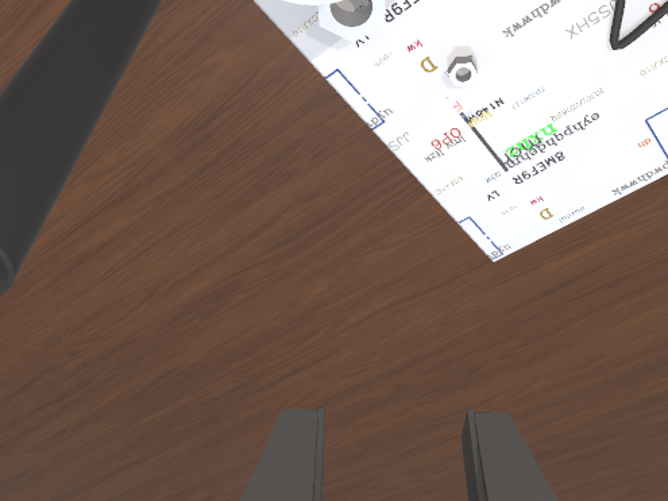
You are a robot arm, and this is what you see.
**Question:** Work out how far the point at (309, 58) is from the camera's viewpoint. (Unit: centimetres) Number only.
**Answer:** 43.9

**Question:** Depth estimate for the point at (30, 353), please. (Unit: centimetres) Number only.
**Answer:** 209.1

**Question:** The nut at pixel (356, 19) to the point at (462, 462), how far, in centimetres? Number only.
**Answer:** 226.4

**Question:** How big is the depth gap between the point at (518, 209) and the point at (634, 92), in centimetres? Number only.
**Answer:** 7.2

**Question:** The nut at pixel (356, 19) is less than 100 cm from camera, true? True or false?
**Answer:** True

